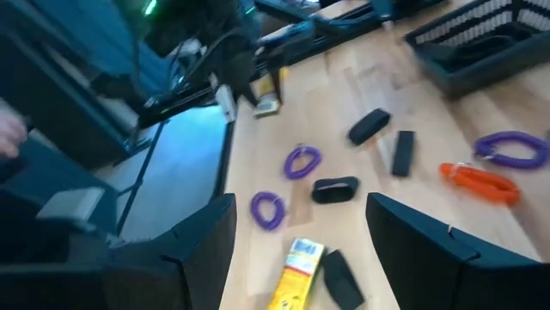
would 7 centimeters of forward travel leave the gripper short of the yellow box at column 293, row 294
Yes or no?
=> yes
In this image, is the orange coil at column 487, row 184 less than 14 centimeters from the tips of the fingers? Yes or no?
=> no
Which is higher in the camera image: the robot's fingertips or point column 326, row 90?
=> point column 326, row 90
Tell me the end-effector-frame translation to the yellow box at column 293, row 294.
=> 0.2 centimeters right, 16.0 centimeters down, 10.4 centimeters forward
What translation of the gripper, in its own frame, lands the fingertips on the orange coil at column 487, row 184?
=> 18.3 centimeters right, 6.1 centimeters down, 13.6 centimeters forward
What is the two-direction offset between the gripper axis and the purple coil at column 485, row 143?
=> 19.9 centimeters right, 3.3 centimeters down
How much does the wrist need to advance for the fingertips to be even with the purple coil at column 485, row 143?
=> 17.3 centimeters
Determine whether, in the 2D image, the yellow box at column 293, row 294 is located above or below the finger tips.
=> below
